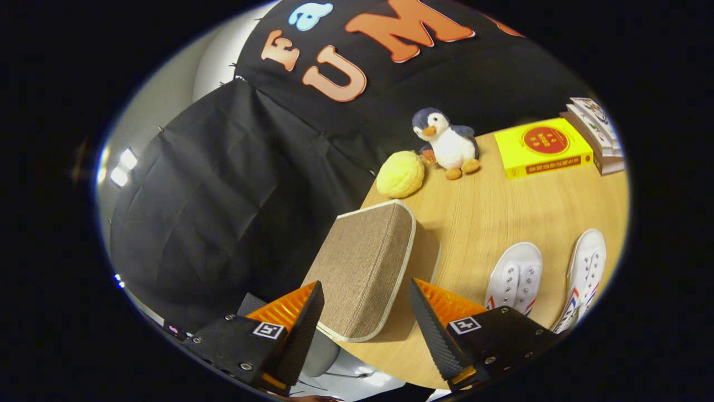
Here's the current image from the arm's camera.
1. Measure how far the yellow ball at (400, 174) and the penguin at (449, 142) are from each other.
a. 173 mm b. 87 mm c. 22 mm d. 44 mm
a
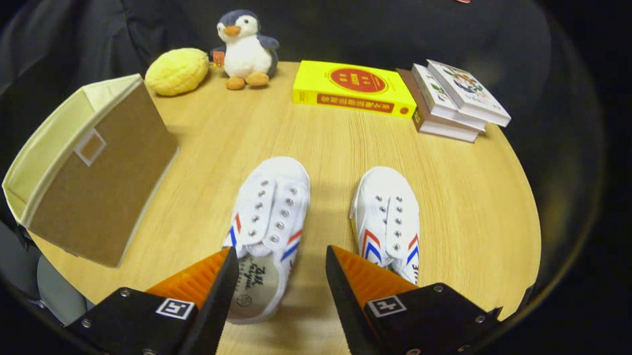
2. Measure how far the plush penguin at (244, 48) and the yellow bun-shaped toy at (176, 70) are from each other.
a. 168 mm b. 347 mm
a
